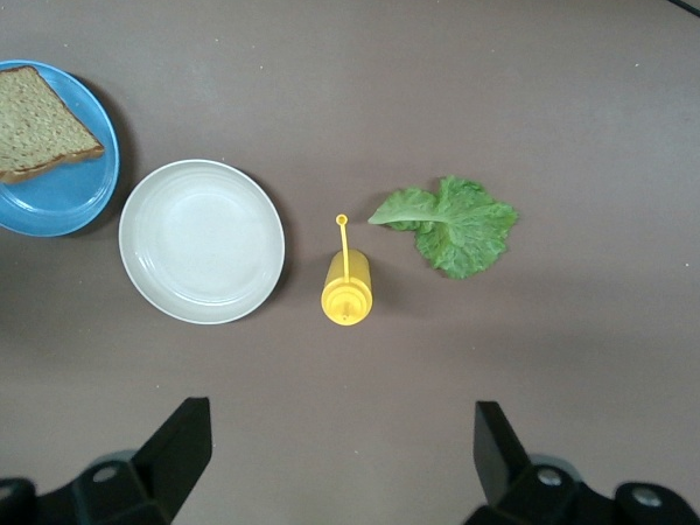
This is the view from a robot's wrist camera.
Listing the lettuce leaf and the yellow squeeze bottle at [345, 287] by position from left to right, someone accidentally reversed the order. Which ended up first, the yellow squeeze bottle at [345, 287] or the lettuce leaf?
the lettuce leaf
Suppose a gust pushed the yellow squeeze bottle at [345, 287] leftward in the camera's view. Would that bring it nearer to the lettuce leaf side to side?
no
